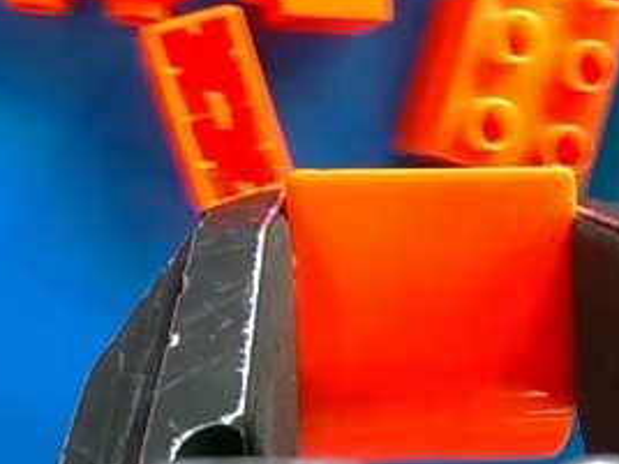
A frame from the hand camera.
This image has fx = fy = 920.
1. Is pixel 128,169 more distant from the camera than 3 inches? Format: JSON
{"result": true}
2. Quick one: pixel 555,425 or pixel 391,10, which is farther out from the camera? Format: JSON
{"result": "pixel 391,10"}
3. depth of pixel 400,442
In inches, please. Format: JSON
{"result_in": 4.1}
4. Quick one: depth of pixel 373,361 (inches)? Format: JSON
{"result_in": 4.0}
